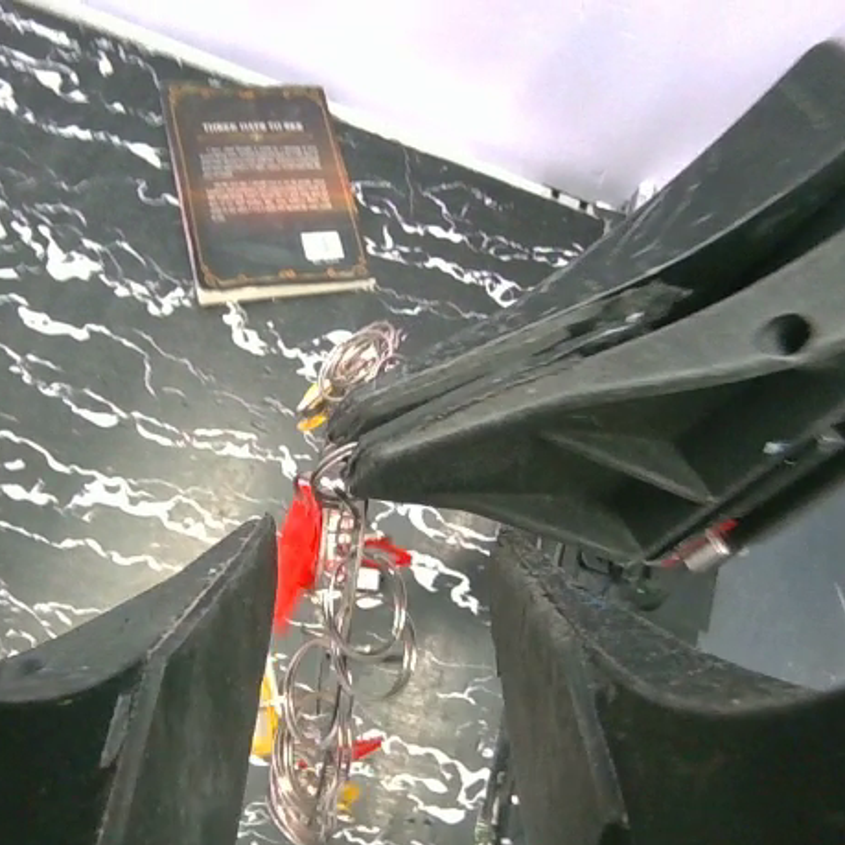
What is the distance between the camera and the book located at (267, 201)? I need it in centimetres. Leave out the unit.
59.6
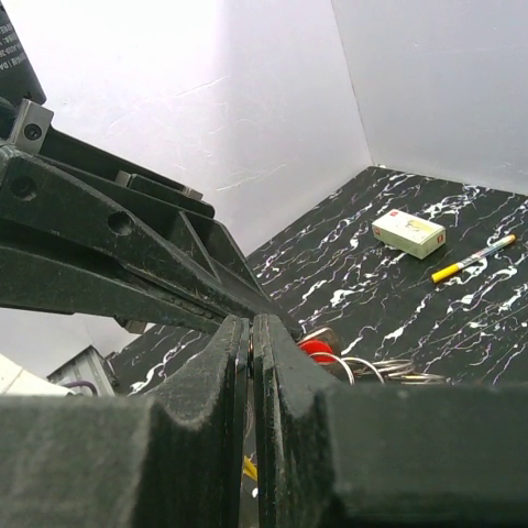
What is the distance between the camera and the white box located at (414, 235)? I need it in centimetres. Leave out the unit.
68.6
